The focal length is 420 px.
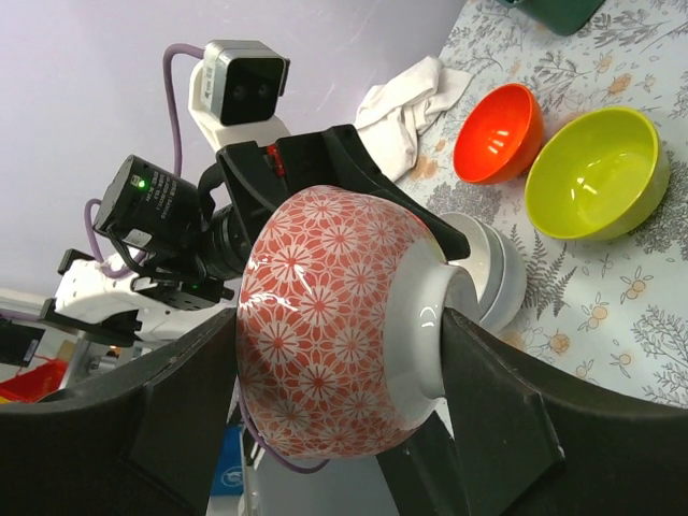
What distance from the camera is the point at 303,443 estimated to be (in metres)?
0.141

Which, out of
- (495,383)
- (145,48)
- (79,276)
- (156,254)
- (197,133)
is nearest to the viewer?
(495,383)

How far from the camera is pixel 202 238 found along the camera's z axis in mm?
309

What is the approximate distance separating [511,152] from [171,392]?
0.461 m

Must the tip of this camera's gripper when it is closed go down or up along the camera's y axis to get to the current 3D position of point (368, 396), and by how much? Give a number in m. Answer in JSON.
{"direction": "down", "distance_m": 0.023}

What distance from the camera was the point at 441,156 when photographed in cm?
63.2

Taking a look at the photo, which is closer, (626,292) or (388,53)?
(626,292)

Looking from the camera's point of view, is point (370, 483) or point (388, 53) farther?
point (388, 53)

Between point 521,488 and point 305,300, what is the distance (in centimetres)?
7.6

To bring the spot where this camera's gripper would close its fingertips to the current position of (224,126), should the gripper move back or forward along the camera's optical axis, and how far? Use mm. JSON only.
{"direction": "forward", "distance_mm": 104}

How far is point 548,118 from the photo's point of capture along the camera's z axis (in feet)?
1.518

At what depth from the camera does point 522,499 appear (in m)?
0.080

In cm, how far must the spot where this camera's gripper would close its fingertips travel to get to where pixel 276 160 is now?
12.9

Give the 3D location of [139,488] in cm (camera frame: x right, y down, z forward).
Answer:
(-3.7, 4.1, 7.6)

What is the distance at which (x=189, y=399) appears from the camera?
0.324ft

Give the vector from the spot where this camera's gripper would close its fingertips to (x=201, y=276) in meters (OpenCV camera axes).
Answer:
(-0.113, -0.008, 0.188)

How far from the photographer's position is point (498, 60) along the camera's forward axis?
1.893ft

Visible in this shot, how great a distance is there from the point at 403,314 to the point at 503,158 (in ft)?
1.294

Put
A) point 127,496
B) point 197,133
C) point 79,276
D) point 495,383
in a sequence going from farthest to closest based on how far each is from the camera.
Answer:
point 197,133 → point 79,276 → point 495,383 → point 127,496

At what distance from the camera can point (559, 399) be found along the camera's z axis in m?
0.070

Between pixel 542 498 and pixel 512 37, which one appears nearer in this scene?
pixel 542 498

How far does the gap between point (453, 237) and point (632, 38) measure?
0.334 metres

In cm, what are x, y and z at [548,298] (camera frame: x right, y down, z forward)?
(19.3, 3.4, 39.6)

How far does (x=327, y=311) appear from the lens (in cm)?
13.0

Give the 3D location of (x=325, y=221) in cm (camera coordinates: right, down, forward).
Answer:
(-0.7, -1.4, 14.5)

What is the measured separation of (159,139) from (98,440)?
755mm

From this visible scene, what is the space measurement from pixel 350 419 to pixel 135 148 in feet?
2.413
